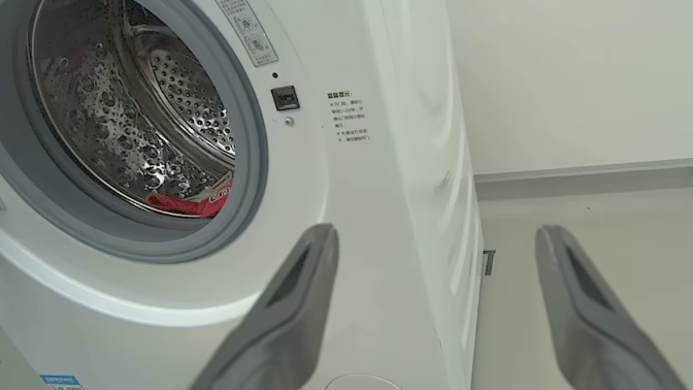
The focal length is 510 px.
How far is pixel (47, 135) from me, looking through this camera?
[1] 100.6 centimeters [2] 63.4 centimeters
2
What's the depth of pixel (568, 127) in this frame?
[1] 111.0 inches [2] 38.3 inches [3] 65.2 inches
2
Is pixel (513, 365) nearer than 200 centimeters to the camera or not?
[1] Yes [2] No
1
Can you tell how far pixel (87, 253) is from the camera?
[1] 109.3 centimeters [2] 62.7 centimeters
2
